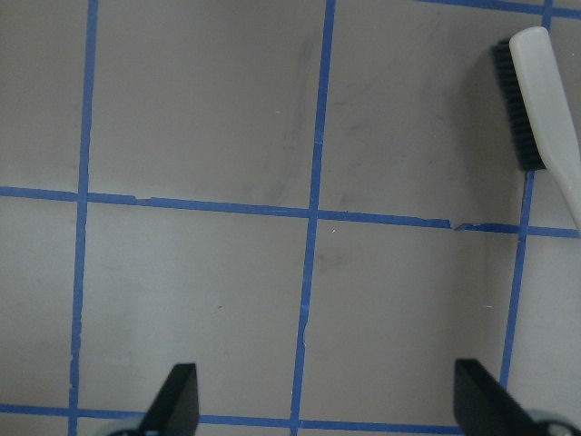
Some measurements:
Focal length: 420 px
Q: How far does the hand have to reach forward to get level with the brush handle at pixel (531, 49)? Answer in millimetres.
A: about 263 mm
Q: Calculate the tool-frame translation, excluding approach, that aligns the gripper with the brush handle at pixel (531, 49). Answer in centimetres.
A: right by 21.9 cm, up by 19.8 cm
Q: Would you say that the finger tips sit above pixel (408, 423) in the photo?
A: yes
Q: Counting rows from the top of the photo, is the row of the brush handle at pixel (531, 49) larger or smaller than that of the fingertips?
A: smaller
